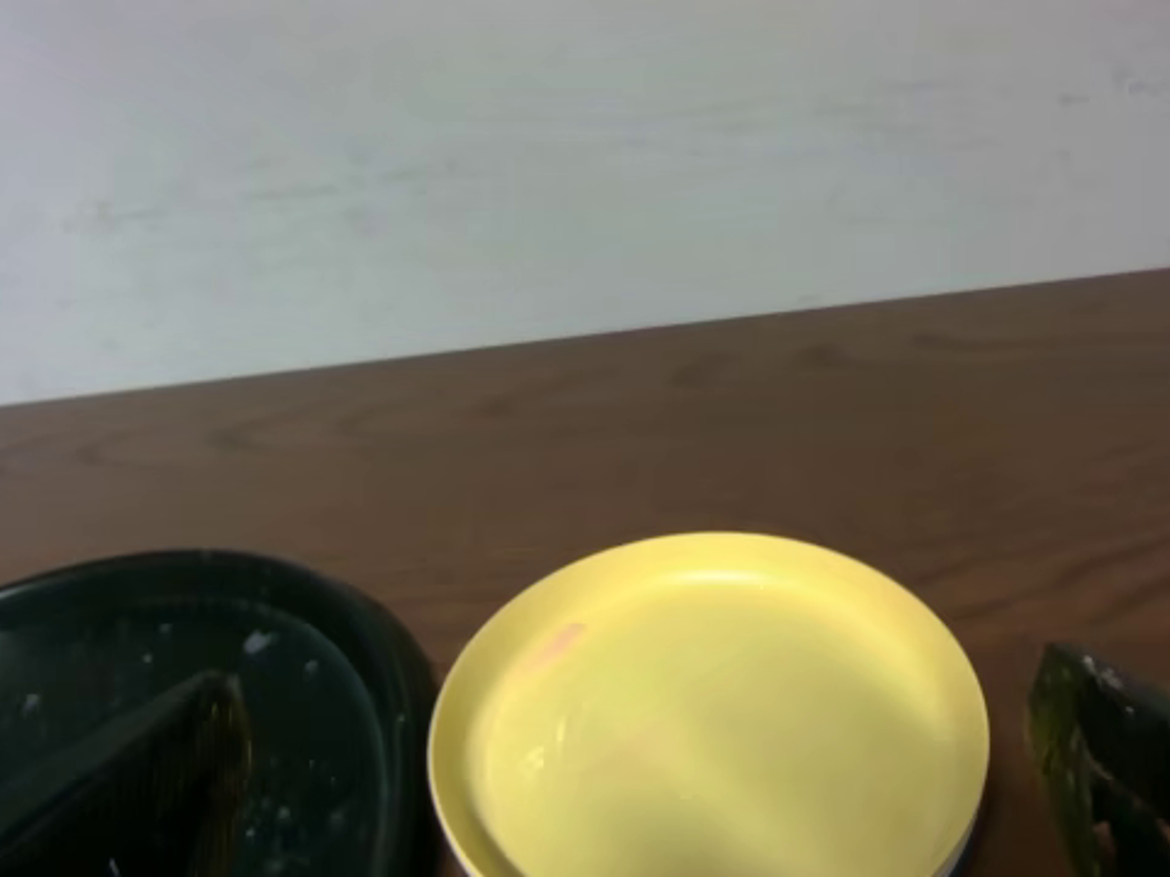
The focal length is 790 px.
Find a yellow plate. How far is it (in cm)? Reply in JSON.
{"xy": [710, 717], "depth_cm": 28.9}
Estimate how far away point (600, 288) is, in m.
0.607
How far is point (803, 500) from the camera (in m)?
0.404
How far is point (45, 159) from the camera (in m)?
0.567
